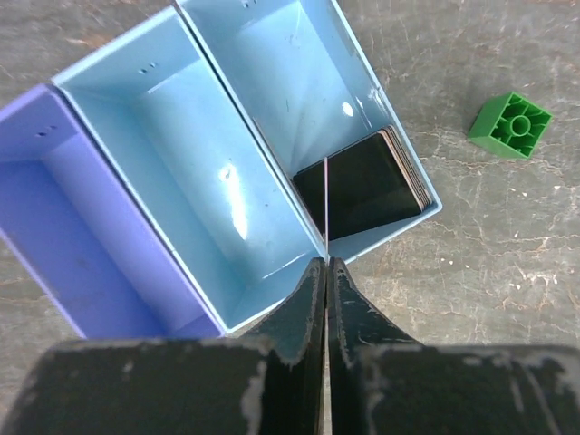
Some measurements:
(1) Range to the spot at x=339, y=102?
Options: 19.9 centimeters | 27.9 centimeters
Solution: 27.9 centimeters
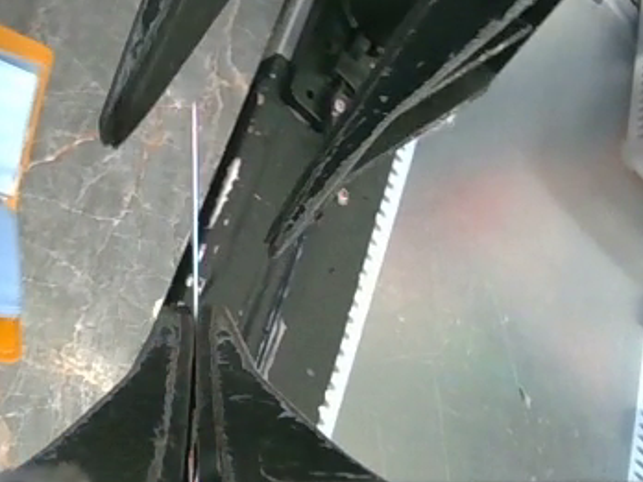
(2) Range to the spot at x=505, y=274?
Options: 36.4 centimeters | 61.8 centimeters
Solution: 61.8 centimeters
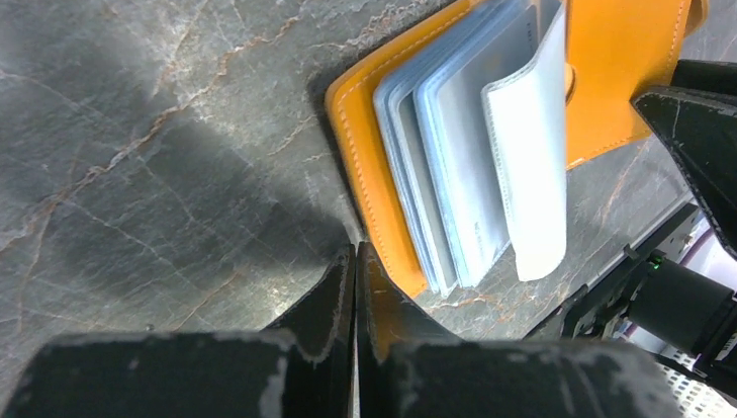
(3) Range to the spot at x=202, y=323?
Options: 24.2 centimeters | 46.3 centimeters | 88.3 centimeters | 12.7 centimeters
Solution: 12.7 centimeters
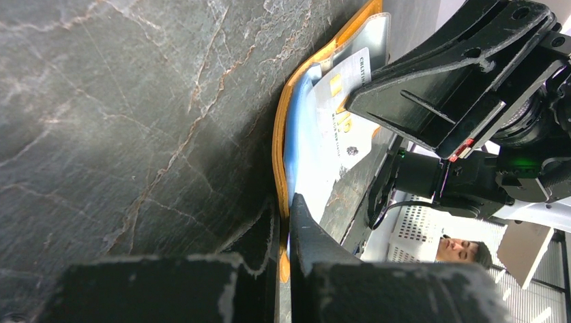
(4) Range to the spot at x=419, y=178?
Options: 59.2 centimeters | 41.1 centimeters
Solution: 41.1 centimeters
